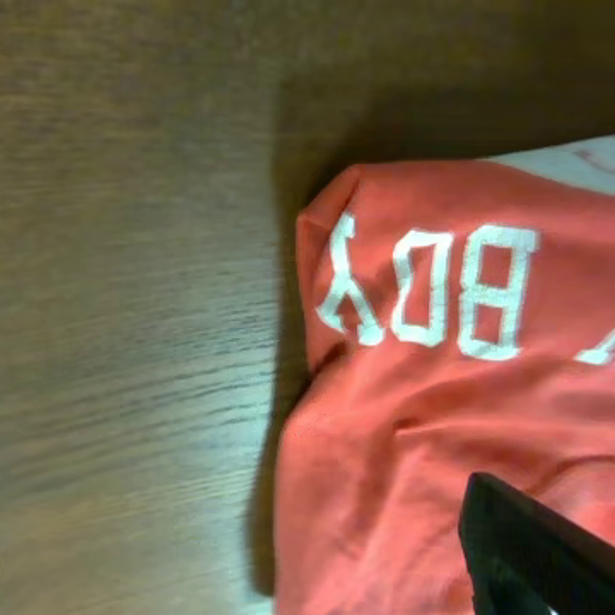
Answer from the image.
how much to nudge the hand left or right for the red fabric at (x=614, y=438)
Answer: It's 14.3 centimetres right.
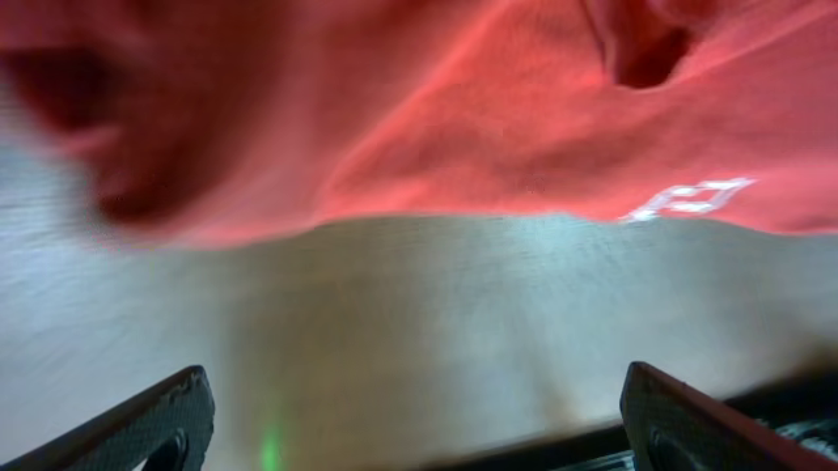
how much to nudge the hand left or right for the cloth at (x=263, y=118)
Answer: It's 3.9 centimetres left.
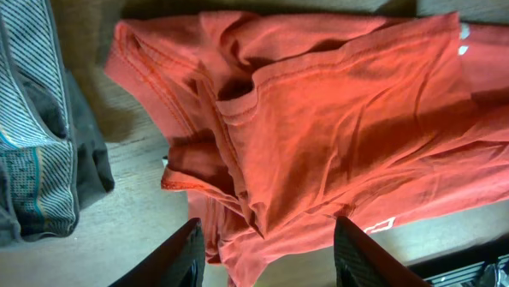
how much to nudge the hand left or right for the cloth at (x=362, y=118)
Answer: It's 6.9 centimetres right.
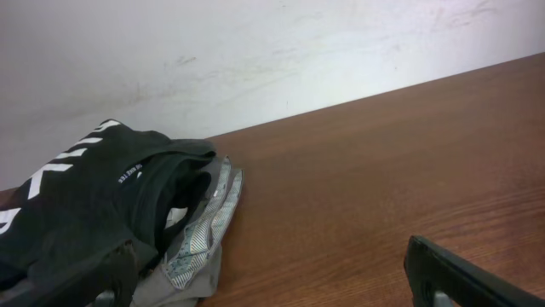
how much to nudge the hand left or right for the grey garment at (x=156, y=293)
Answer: It's 9.8 centimetres left.
